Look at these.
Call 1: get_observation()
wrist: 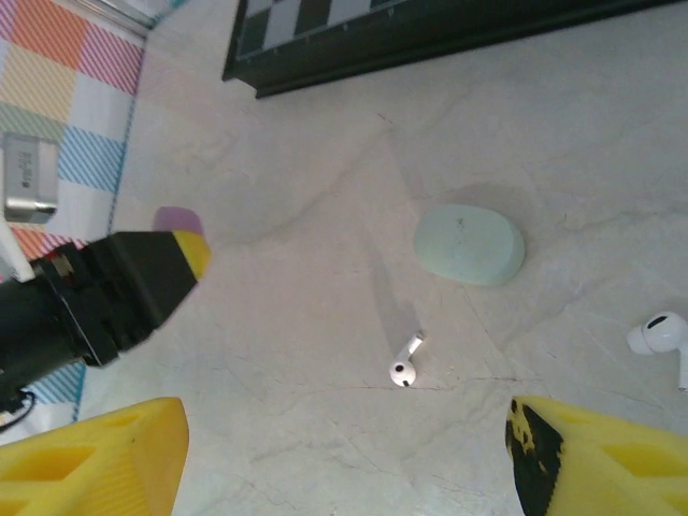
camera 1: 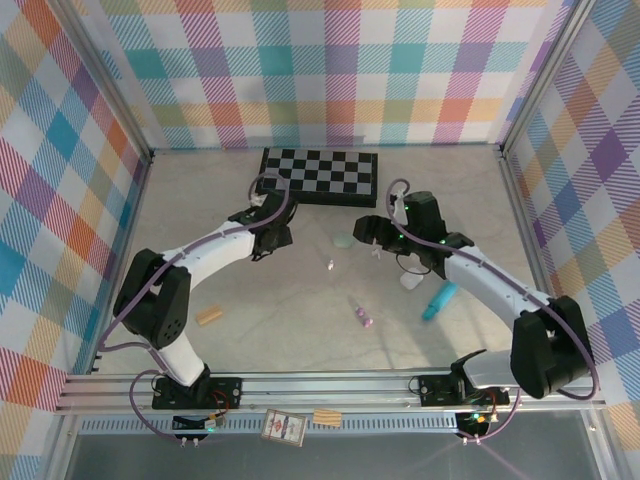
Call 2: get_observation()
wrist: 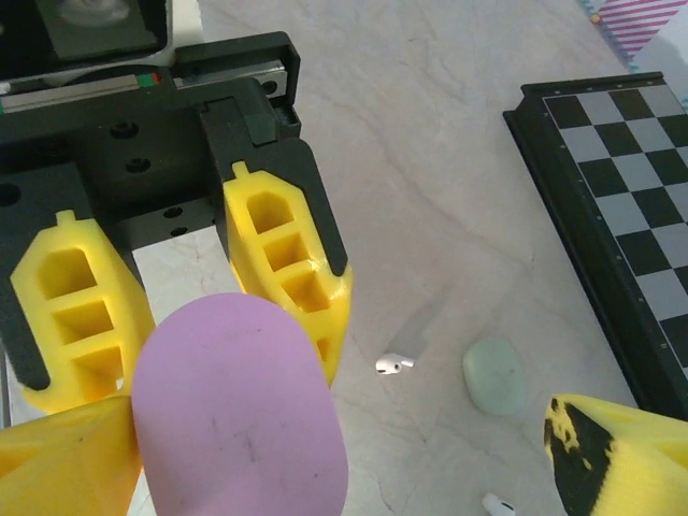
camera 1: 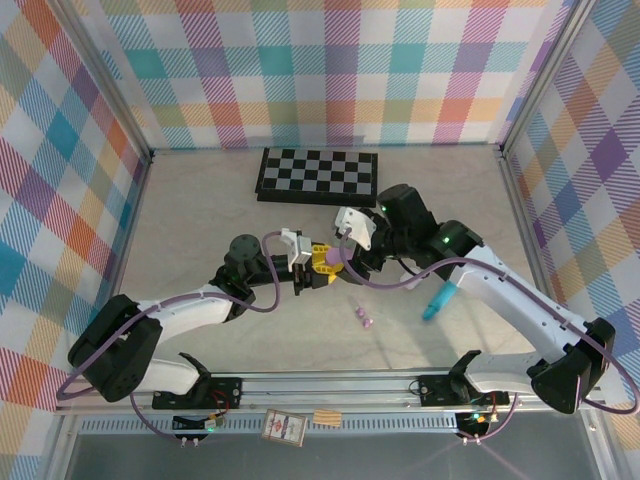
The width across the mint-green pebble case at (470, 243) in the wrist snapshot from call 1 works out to 0.040 meters.
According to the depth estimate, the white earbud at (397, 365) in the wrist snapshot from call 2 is 0.336 meters from the camera.
